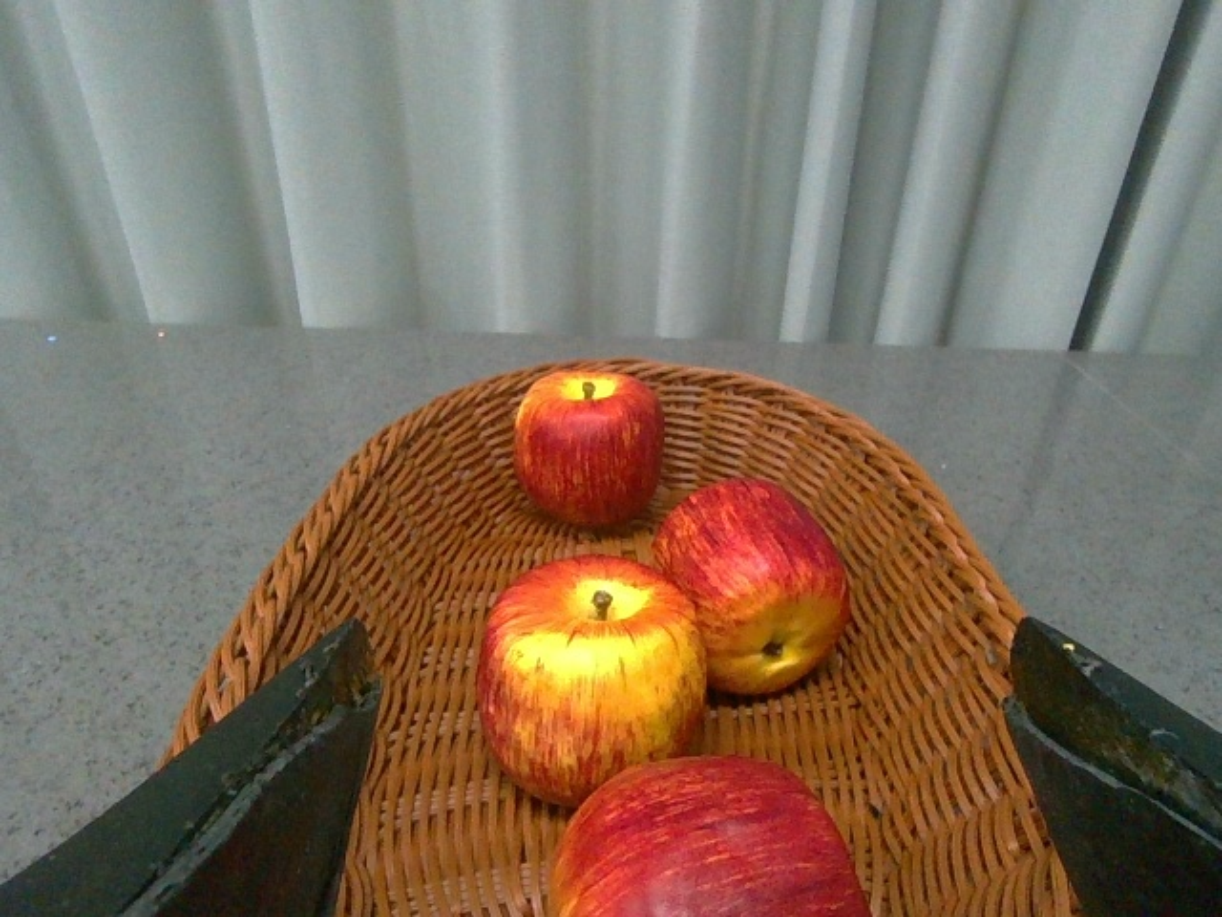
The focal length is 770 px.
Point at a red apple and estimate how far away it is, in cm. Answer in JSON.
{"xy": [715, 835], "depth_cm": 15.7}
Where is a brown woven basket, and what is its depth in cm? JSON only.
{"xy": [422, 526], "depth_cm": 33.2}
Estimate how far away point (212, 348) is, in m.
0.599
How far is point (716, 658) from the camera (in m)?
0.259
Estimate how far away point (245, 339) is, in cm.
61.7
